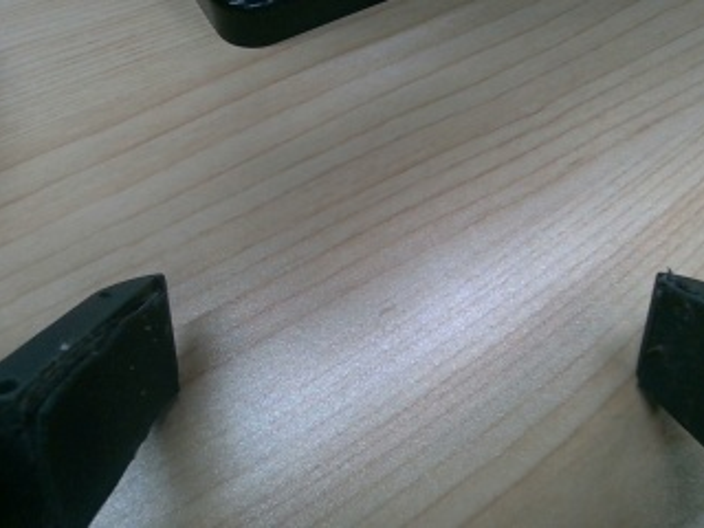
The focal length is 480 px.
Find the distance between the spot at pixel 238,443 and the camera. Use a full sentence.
From where the picture was taken, the spot at pixel 238,443 is about 92 mm away.
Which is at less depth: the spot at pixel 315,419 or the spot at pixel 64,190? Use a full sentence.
The spot at pixel 315,419 and the spot at pixel 64,190 differ in depth, and the closer of them is the spot at pixel 315,419.
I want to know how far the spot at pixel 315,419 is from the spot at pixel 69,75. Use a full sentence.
The estimated distance from the spot at pixel 69,75 to the spot at pixel 315,419 is 120 mm.
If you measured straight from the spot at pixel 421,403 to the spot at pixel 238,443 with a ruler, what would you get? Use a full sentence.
The spot at pixel 238,443 lies at a distance from the spot at pixel 421,403 of about 36 mm.
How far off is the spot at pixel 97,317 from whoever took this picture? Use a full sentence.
In camera coordinates, the spot at pixel 97,317 has a depth of 67 mm.
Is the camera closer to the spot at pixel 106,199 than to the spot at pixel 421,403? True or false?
false
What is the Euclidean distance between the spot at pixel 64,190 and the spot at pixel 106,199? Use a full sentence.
Between the spot at pixel 64,190 and the spot at pixel 106,199, the distance is 12 mm.
